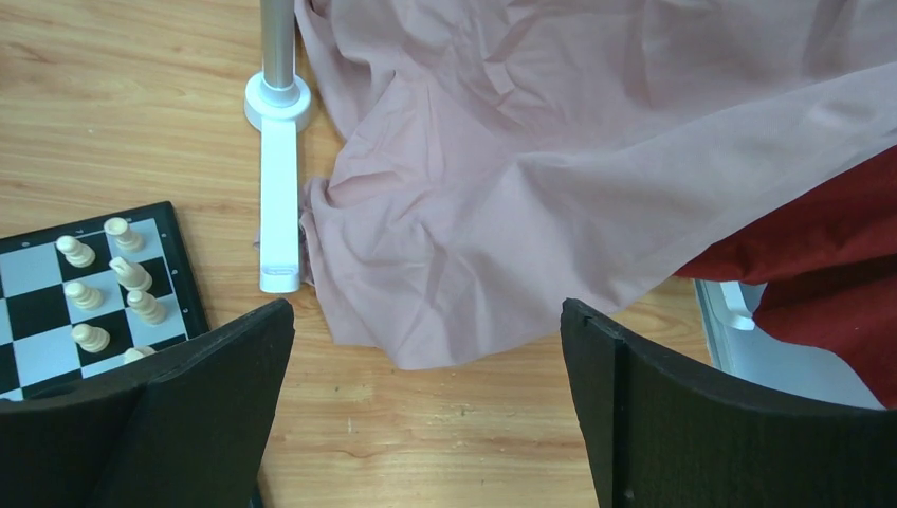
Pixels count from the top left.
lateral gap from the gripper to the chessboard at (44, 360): left: 10.0 inches
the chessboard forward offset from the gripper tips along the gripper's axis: 2.1 inches
